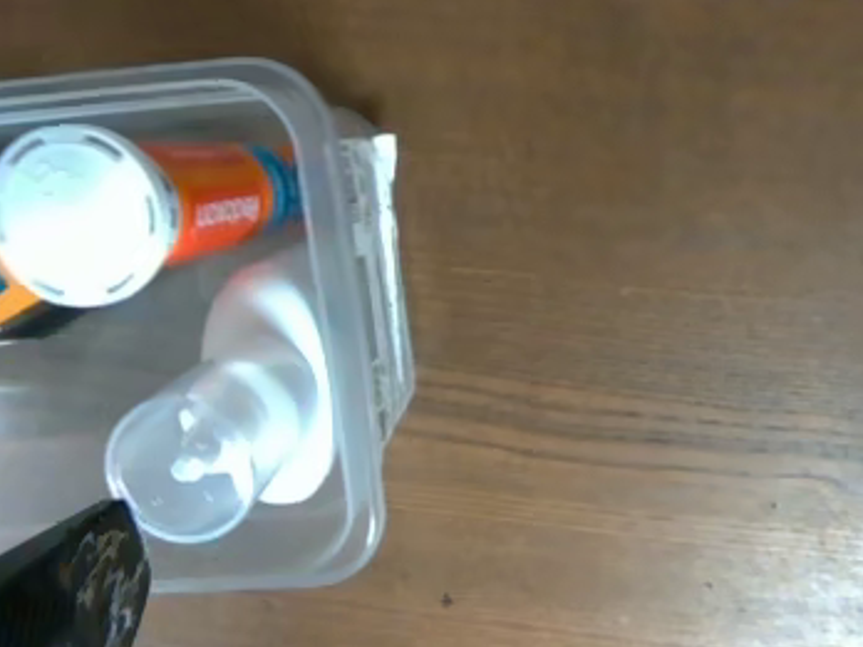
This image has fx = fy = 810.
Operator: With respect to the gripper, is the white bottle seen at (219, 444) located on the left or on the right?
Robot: Left, I think.
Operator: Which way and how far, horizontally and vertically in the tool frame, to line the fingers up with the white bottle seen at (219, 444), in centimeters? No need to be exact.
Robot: Move the gripper 6 cm left and 3 cm down.
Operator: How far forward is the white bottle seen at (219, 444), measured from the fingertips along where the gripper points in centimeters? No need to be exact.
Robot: Around 6 cm forward.
